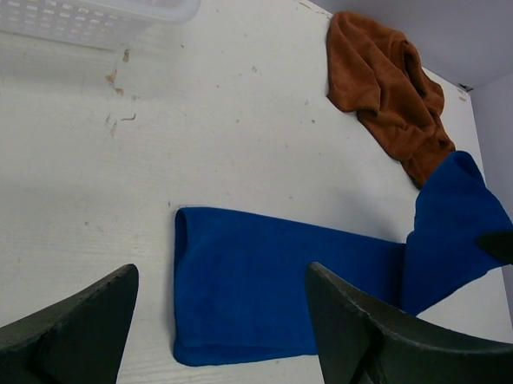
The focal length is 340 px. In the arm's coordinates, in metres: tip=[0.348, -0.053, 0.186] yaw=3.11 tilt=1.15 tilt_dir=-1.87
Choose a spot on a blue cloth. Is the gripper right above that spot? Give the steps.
Blue cloth: at (241, 311)
Going straight down, the gripper lands at: (125, 279)
Error right in the image ≈ 0.117 m
Error up in the image ≈ -0.029 m
Image right, in the arm's axes = (cos(yaw), sin(yaw)) = (cos(3.11), sin(3.11)) = (-1.000, 0.032)
Image up, in the arm's axes = (-sin(yaw), cos(yaw)) = (-0.032, -1.000)
Move = error right × image right + error up × image up = 0.117 × (-1.000, 0.032) + (-0.029) × (-0.032, -1.000) = (-0.116, 0.033) m
New position = tip + move = (0.348, -0.053) + (-0.116, 0.033) = (0.232, -0.020) m
Length of the move = √((-0.116)² + 0.033²) = 0.121 m
Lined up (within 0.02 m)? 0.121 ≥ 0.02, so no
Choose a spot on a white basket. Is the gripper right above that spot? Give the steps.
White basket: at (99, 23)
Going straight down, the gripper lands at: (125, 279)
Error right in the image ≈ -0.050 m
Error up in the image ≈ 0.192 m
Image right, in the arm's axes = (cos(yaw), sin(yaw)) = (cos(3.11), sin(3.11)) = (-1.000, 0.032)
Image up, in the arm's axes = (-sin(yaw), cos(yaw)) = (-0.032, -1.000)
Move = error right × image right + error up × image up = -0.050 × (-1.000, 0.032) + 0.192 × (-0.032, -1.000) = (0.044, -0.194) m
New position = tip + move = (0.348, -0.053) + (0.044, -0.194) = (0.392, -0.247) m
Length of the move = √(0.044² + (-0.194)²) = 0.199 m
Lined up (within 0.02 m)? 0.199 ≥ 0.02, so no
